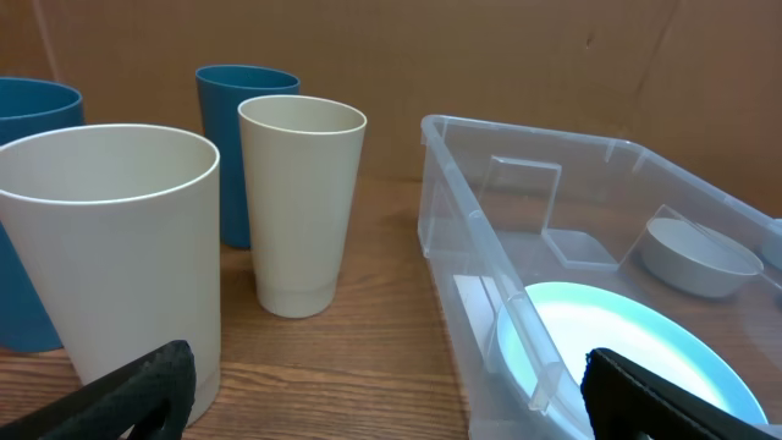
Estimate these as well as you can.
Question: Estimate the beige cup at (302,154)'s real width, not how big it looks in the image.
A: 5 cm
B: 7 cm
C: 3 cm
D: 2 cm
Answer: B: 7 cm

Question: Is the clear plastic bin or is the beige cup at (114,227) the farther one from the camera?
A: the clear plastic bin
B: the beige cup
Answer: A: the clear plastic bin

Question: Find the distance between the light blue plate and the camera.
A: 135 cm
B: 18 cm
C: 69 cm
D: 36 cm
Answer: D: 36 cm

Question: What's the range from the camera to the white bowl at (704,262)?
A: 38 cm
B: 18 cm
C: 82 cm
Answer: A: 38 cm

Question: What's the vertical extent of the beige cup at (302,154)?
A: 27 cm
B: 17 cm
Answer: B: 17 cm

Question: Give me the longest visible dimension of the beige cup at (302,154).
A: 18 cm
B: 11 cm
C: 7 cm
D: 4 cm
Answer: A: 18 cm

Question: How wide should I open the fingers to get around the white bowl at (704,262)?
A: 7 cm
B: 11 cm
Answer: A: 7 cm

